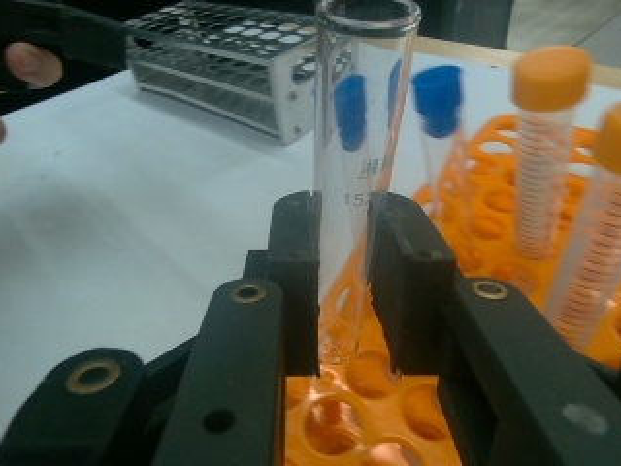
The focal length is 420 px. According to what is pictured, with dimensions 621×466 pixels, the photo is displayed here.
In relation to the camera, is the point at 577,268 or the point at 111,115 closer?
the point at 577,268

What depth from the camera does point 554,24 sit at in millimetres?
2448

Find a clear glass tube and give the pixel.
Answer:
[358, 146]

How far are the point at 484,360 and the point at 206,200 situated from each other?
0.278 meters

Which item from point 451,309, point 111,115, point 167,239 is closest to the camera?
point 451,309

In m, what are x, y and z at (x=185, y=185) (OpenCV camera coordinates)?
(-0.099, -0.038, 0.334)

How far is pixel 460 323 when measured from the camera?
0.229 ft

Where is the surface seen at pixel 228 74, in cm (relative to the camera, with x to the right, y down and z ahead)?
(-7.2, -13.9, 36.9)

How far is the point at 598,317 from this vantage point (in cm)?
12.8

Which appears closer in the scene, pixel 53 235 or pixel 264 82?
pixel 53 235

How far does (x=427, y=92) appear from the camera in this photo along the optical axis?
0.435 feet

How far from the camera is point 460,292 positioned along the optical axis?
2.86 inches

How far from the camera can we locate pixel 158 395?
6.3 centimetres

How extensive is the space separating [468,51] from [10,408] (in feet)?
1.860

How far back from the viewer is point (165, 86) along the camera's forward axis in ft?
1.460

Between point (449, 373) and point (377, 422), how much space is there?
63 millimetres

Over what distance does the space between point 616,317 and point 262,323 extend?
0.147 metres

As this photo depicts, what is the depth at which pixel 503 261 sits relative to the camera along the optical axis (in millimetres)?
176
